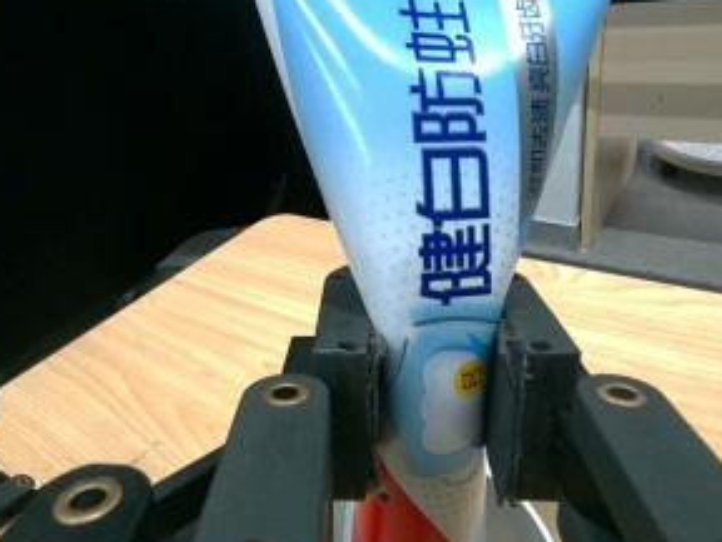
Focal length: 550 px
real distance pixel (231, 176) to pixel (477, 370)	168.6 centimetres
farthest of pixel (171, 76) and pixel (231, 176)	pixel (231, 176)
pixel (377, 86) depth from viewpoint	7.3 centimetres
